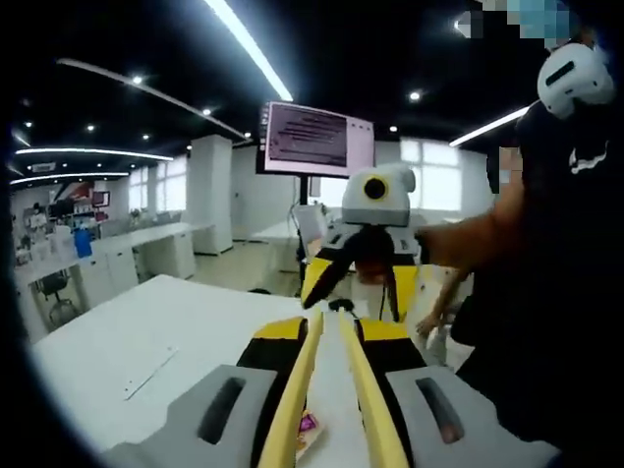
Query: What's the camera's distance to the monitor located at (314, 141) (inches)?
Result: 34.0 in
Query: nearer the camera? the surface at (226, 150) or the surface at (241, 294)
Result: the surface at (241, 294)
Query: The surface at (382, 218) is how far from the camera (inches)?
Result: 8.8 in
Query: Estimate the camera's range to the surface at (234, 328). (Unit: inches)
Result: 24.9 in
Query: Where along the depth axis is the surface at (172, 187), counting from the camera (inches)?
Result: 175.9 in
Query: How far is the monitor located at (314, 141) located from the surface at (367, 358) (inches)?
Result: 36.2 in
